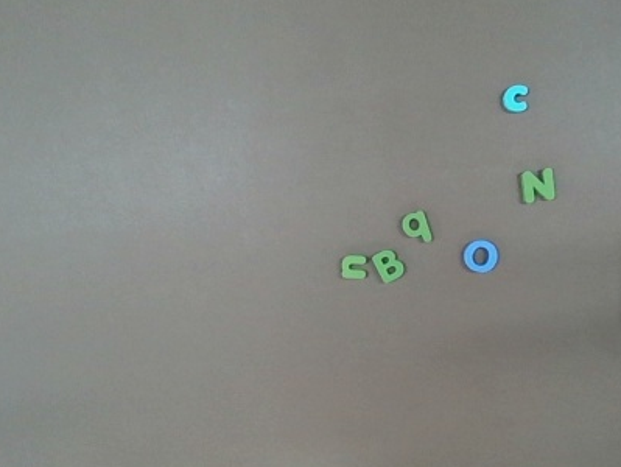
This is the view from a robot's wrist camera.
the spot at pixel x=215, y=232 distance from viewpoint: 62.8 centimetres
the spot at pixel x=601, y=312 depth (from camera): 59.1 centimetres
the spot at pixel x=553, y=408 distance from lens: 60.3 centimetres
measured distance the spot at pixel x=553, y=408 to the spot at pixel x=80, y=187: 54.0 centimetres
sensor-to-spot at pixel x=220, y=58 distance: 61.6 centimetres
